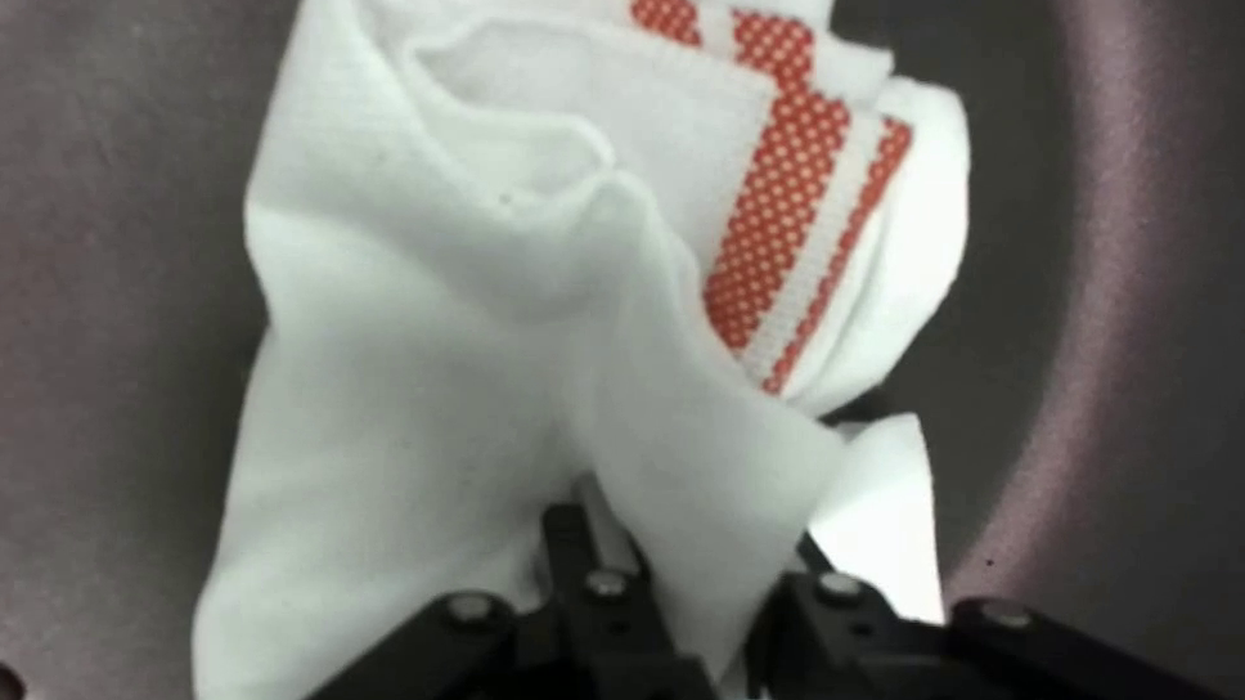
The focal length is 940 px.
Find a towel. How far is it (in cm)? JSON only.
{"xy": [410, 413], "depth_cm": 15.1}
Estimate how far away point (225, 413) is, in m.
0.167
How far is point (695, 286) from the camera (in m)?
0.138
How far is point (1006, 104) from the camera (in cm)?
17.4
